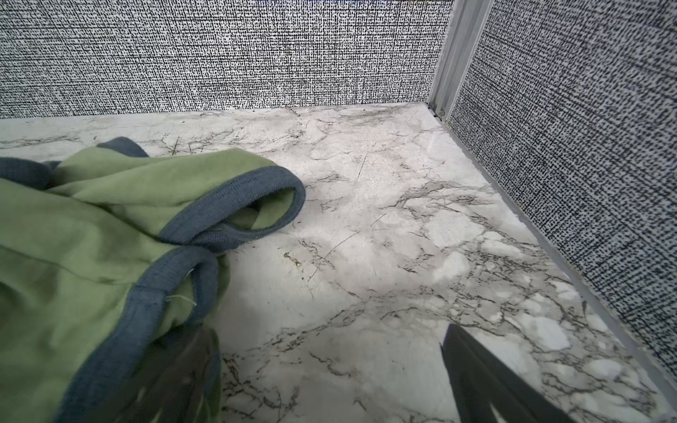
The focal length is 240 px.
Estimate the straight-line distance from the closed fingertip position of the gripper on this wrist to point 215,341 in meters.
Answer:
0.07

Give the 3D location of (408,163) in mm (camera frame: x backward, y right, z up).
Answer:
(-301, 102, 48)

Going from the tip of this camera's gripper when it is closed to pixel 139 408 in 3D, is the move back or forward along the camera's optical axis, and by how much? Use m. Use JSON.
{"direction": "back", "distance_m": 0.034}

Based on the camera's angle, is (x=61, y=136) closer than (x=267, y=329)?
No

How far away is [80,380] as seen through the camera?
0.08m

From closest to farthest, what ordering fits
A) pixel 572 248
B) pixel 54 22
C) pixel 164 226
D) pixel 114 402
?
pixel 114 402
pixel 164 226
pixel 572 248
pixel 54 22

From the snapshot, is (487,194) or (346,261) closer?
(346,261)

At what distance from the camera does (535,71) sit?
0.911ft

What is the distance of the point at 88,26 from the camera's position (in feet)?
1.04

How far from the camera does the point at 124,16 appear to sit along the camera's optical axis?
31.7cm

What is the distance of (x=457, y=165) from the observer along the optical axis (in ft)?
0.98

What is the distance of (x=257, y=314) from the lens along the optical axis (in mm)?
177

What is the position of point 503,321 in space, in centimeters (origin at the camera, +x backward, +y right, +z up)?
(-17.5, 13.0, -8.2)

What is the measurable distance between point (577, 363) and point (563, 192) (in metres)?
0.18

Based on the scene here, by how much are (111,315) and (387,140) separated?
32.0 cm

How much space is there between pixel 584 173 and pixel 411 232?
0.19 m

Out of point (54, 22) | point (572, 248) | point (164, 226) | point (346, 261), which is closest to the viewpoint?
point (164, 226)

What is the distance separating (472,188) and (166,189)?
0.29 metres

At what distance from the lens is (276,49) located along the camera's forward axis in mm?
359

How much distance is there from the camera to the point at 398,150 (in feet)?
1.05

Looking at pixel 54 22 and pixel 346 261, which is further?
pixel 54 22

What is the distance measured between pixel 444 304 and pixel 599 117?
227 mm

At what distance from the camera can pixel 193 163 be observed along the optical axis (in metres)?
0.13

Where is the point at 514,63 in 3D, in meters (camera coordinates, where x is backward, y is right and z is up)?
(-0.300, 0.236, 0.166)

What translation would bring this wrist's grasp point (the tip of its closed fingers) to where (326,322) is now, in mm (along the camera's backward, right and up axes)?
(-79, -1, -31)

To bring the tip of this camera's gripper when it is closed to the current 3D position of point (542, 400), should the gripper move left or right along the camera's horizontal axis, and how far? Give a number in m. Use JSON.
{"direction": "right", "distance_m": 0.055}

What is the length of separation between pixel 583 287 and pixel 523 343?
14.3 centimetres
